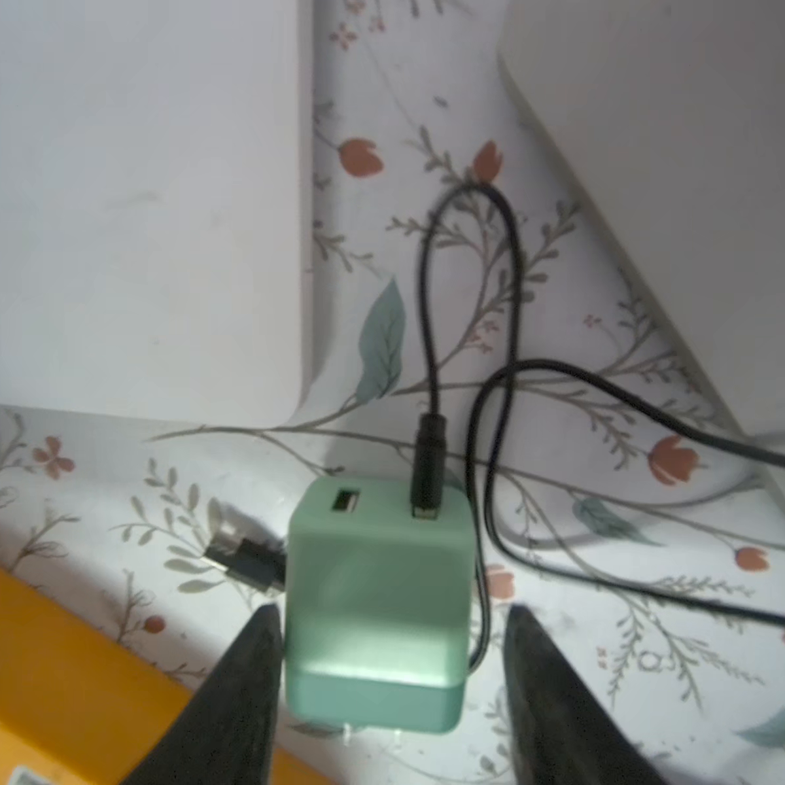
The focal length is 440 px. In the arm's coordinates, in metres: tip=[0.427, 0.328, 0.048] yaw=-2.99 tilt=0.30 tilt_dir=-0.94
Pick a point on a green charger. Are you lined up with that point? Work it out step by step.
Green charger: pixel (375, 585)
Where the gripper would land: (396, 635)
Error right in the image ≈ -0.003 m
Error up in the image ≈ 0.015 m
Image right, in the arm's axes = (cos(yaw), sin(yaw)) = (cos(-2.99), sin(-2.99)) = (-0.989, -0.151)
Image up, in the arm's axes = (-sin(yaw), cos(yaw)) = (0.151, -0.989)
Move = error right · image right + error up · image up = -0.003 · (-0.989, -0.151) + 0.015 · (0.151, -0.989) = (0.005, -0.014) m
New position = tip + move = (0.427, 0.328) + (0.005, -0.014) = (0.432, 0.314) m
Length of the move = √(0.005² + (-0.014)²) = 0.015 m
Lined up (within 0.02 m)? 0.015 < 0.02, so yes
